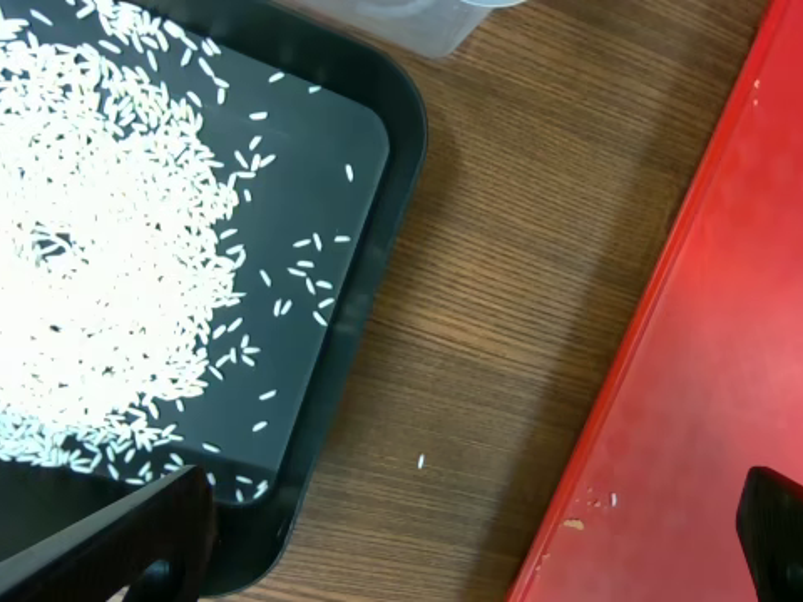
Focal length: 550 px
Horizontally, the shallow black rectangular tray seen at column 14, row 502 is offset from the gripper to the left.
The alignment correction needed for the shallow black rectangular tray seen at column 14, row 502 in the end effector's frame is 16.2 cm to the left and 7.2 cm down.
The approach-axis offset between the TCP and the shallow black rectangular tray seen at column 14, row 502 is 6.6 cm.
